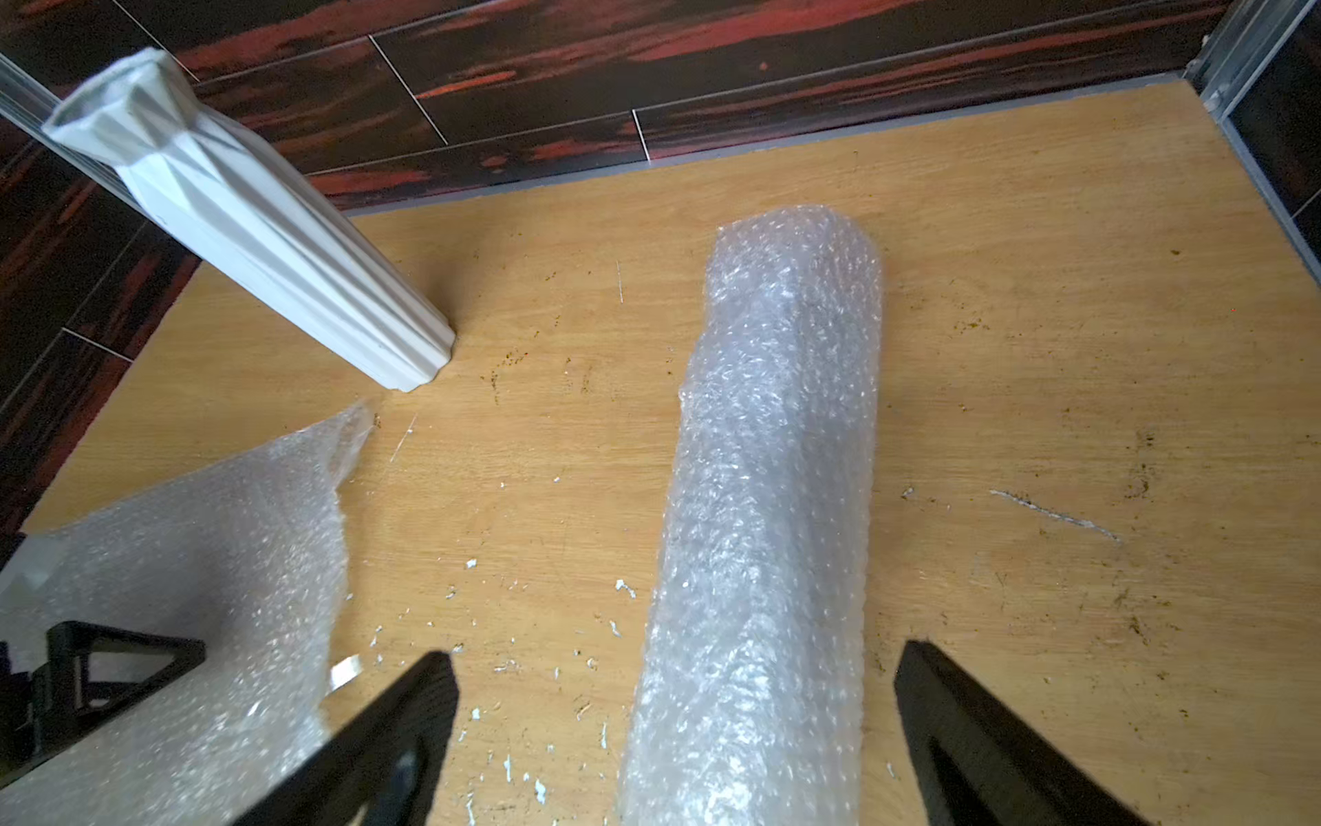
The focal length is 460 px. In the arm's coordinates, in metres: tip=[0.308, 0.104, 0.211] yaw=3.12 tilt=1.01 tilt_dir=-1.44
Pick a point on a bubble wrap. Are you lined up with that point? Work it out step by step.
Bubble wrap: at (745, 738)
Spot straight below the gripper: (730, 687)
Error right in the picture ≈ 0.005 m
Error up in the picture ≈ -0.016 m
Picture right, in the arm's axes = (cos(yaw), sin(yaw)) = (cos(3.12), sin(3.12)) = (-1.000, 0.022)
Picture up, in the arm's axes = (-sin(yaw), cos(yaw)) = (-0.022, -1.000)
Move = error right × picture right + error up × picture up = 0.005 × (-1.000, 0.022) + (-0.016) × (-0.022, -1.000) = (-0.005, 0.016) m
Target = tip + move = (0.308, 0.104) + (-0.005, 0.016) = (0.303, 0.120) m
Length of the move = √((-0.005)² + 0.016²) = 0.017 m
Lined up (within 0.02 m)? 0.017 < 0.02, so yes
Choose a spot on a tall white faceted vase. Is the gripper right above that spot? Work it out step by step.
Tall white faceted vase: at (208, 179)
Spot straight below the gripper: (730, 687)
Error right in the picture ≈ -0.272 m
Error up in the picture ≈ 0.233 m
Picture right, in the arm's axes = (cos(yaw), sin(yaw)) = (cos(3.12), sin(3.12)) = (-1.000, 0.022)
Picture up, in the arm's axes = (-sin(yaw), cos(yaw)) = (-0.022, -1.000)
Move = error right × picture right + error up × picture up = -0.272 × (-1.000, 0.022) + 0.233 × (-0.022, -1.000) = (0.267, -0.239) m
Target = tip + move = (0.308, 0.104) + (0.267, -0.239) = (0.575, -0.135) m
Length of the move = √(0.267² + (-0.239)²) = 0.358 m
Lined up (within 0.02 m)? 0.358 ≥ 0.02, so no
